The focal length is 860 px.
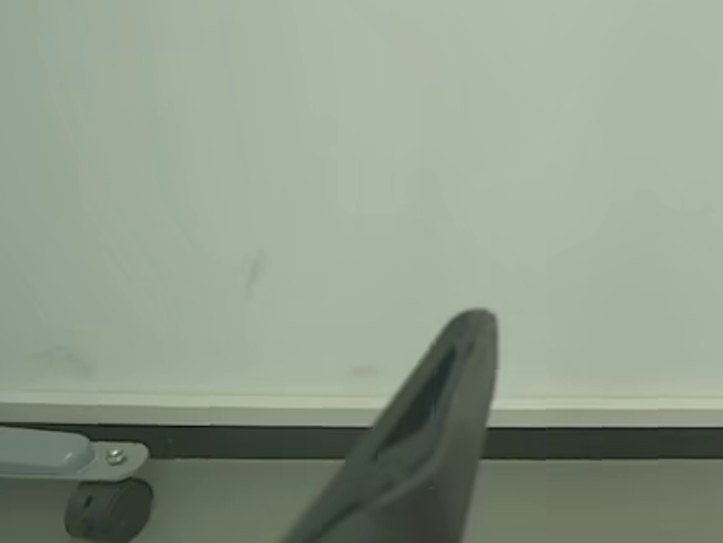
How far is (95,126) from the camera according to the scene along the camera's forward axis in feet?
2.490

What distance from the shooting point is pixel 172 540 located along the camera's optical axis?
0.811 metres

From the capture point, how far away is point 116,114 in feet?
2.460

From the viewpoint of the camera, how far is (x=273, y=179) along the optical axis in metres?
0.743

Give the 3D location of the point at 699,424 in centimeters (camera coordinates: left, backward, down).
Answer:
(-30.4, -73.8, 14.3)

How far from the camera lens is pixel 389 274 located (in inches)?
29.83

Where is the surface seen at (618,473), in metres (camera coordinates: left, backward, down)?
(-0.236, -0.774, 0.194)

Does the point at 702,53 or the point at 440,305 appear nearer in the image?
the point at 702,53

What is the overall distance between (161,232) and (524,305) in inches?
11.94

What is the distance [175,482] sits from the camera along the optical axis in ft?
2.859

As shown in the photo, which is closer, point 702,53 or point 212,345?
point 702,53

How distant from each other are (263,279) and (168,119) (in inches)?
5.80

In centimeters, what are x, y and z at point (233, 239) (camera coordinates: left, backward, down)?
(9.8, -77.7, -2.6)

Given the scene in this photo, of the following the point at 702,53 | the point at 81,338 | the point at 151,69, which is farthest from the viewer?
the point at 81,338

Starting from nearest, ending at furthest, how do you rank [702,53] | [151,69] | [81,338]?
1. [702,53]
2. [151,69]
3. [81,338]

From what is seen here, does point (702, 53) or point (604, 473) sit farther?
point (604, 473)

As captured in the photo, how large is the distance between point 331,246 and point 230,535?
27.0cm

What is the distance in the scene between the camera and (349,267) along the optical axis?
76.4 centimetres

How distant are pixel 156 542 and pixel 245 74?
40.5 cm

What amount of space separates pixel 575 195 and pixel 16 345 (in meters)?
0.523

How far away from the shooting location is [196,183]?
0.760m

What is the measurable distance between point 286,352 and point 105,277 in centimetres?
15.9

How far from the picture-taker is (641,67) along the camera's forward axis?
620mm
